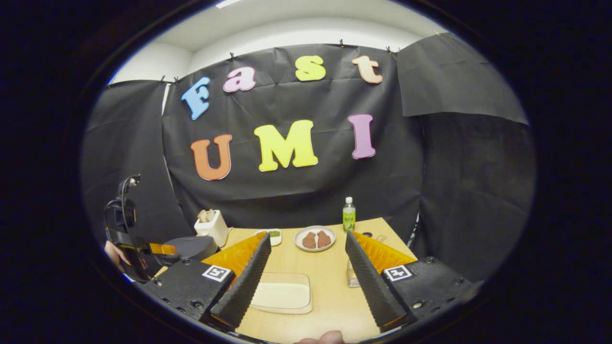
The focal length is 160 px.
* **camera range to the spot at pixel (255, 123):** 34.0 in.
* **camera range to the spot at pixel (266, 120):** 34.2 in.
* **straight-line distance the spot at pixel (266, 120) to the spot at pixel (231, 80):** 18.2 in.
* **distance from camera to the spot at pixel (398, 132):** 34.8 in.
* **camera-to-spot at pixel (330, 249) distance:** 24.3 in.
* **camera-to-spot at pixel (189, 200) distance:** 32.3 in.
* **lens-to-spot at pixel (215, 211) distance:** 30.0 in.
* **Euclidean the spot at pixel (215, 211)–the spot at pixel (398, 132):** 51.3 in.
